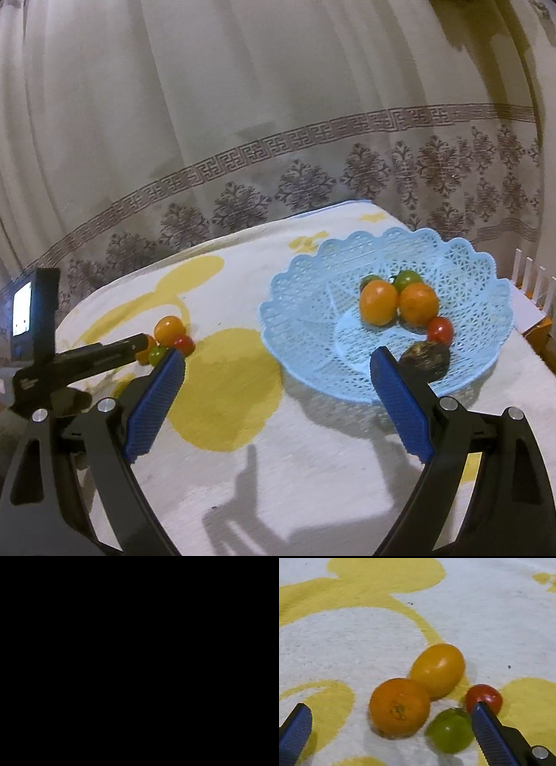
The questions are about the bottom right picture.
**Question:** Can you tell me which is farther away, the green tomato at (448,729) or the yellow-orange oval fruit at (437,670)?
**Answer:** the yellow-orange oval fruit

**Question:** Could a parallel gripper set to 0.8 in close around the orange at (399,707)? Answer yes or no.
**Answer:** no

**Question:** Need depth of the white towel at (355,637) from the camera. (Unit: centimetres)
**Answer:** 20.8 cm

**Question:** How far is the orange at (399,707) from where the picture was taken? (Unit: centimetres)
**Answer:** 13.2 cm

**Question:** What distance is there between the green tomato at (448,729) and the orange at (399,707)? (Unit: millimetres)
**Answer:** 34 mm

